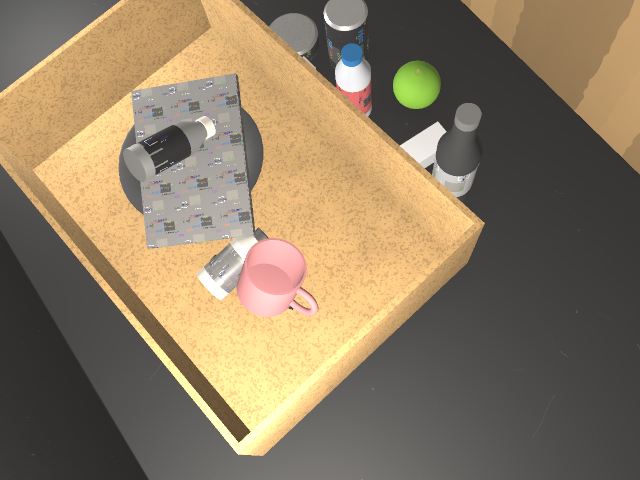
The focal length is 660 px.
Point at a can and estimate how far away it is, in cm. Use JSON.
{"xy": [346, 27], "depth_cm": 97.8}
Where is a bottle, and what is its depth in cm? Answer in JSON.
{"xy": [228, 265], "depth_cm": 93.6}
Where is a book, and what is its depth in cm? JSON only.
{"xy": [206, 175], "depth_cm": 95.1}
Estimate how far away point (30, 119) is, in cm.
99.9
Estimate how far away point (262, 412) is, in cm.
92.7
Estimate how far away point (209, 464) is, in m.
0.914
